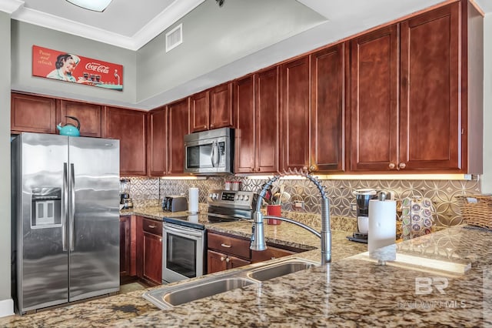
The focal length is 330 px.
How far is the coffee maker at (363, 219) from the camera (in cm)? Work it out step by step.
Edge pixels: (366, 188), (358, 242)
Physical span ≈ 33.6 cm
Apparent span = sqrt((366 - 358)^2 + (242 - 188)^2) = 55 px
Depth = focal length * physical span / apparent span = 330 * 33.6 / 55 = 201.6 cm
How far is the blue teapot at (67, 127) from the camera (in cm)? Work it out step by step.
Edge pixels: (56, 126), (80, 126)
Physical span ≈ 25.8 cm
Apparent span = 80 - 56 = 24 px
Depth = focal length * physical span / apparent span = 330 * 25.8 / 24 = 354.8 cm
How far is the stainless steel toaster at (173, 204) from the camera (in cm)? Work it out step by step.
Edge pixels: (162, 203), (187, 203)
Physical span ≈ 30.9 cm
Apparent span = 187 - 162 = 25 px
Depth = focal length * physical span / apparent span = 330 * 30.9 / 25 = 407.9 cm
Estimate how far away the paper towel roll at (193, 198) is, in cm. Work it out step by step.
Edge pixels: (193, 186), (193, 214)
Physical span ≈ 31.2 cm
Apparent span = 214 - 186 = 28 px
Depth = focal length * physical span / apparent span = 330 * 31.2 / 28 = 367.7 cm
